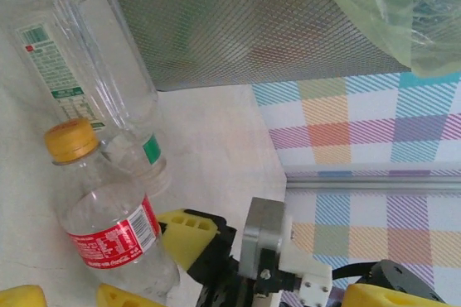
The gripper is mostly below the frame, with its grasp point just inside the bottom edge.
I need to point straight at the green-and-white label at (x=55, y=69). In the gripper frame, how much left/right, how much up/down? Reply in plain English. To center the green-and-white label at (x=55, y=69) on the tool axis, the gripper moves 8.2 cm left and 4.6 cm up.
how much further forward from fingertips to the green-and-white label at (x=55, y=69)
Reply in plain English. Projected onto the approach axis, the distance from the fingertips to the green-and-white label at (x=55, y=69) comes to 13.6 cm.
